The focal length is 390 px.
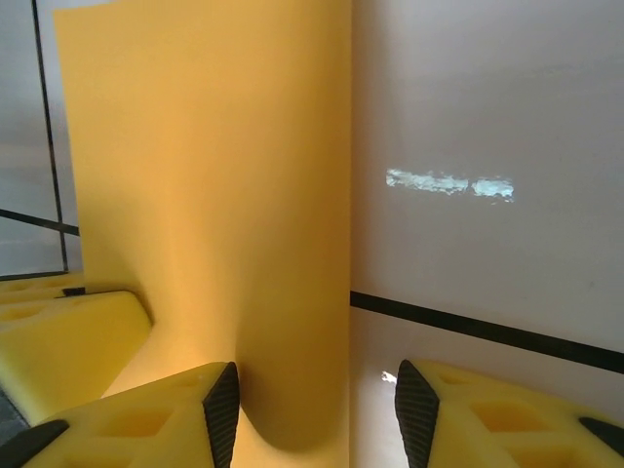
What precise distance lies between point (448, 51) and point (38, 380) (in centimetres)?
11.7

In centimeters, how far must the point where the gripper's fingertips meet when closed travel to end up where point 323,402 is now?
0.8

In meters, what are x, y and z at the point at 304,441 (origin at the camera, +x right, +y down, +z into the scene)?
(-0.002, 0.054, 0.102)

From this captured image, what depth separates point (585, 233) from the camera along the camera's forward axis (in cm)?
6.9

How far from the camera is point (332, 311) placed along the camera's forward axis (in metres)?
0.091

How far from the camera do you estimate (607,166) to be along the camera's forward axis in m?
0.065

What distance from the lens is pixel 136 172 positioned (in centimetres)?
10.7

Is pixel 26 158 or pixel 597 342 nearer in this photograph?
pixel 597 342

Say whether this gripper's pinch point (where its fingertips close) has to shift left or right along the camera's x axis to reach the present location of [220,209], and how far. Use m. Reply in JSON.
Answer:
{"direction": "left", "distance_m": 0.025}

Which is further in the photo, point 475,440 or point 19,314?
point 19,314

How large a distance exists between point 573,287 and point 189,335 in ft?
0.314

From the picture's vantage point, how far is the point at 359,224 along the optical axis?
3.61 inches

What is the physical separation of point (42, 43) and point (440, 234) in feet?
0.536

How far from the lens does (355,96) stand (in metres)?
0.087

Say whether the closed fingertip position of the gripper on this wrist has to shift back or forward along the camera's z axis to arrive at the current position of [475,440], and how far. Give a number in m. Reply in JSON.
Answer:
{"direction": "back", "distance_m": 0.036}

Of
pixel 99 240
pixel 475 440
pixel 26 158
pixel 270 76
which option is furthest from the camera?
pixel 26 158

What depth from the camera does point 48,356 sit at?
0.305 ft

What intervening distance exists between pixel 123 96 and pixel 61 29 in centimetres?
2.7

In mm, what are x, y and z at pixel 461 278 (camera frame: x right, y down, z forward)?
(32, 9, 82)

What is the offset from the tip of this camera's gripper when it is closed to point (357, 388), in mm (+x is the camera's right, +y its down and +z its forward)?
(10, 5, 7)

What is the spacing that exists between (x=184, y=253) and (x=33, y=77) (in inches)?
4.52

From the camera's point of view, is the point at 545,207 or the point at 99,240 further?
the point at 99,240

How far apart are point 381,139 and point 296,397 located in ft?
0.220

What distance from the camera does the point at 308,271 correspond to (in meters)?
0.089

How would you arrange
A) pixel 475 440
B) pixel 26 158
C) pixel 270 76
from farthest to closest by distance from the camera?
pixel 26 158, pixel 270 76, pixel 475 440

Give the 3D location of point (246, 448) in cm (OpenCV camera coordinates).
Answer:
(-1.9, 6.2, 11.3)

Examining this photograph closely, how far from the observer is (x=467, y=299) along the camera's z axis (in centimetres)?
8.2
